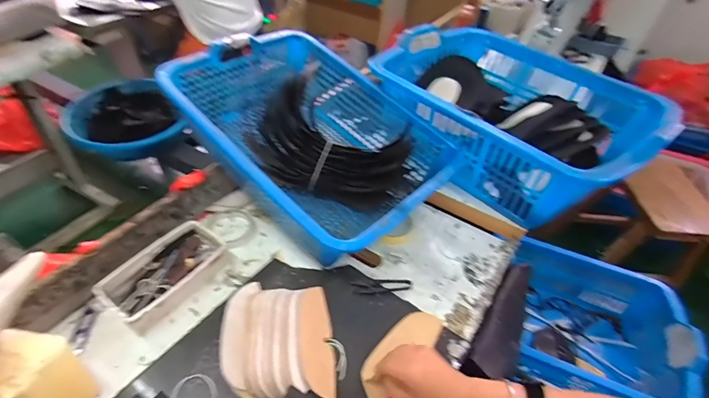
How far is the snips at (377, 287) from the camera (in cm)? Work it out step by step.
Opposite edges: (351, 285), (412, 282)
Actual size ≈ 10.4 cm
Size in pixels = sqrt((412 - 351)^2 + (285 - 282)^2) = 61 px
Focal length ≈ 360 px
Distance from the camera = focal length * actual size / size in pixels = 360 * 10.4 / 61 = 61.4 cm
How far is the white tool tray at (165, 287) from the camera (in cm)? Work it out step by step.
Opposite edges: (115, 312), (214, 234)
Actual size ≈ 21.1 cm
Size in pixels = sqrt((214 - 115)^2 + (312 - 234)^2) = 126 px
Distance from the camera = focal length * actual size / size in pixels = 360 * 21.1 / 126 = 60.3 cm
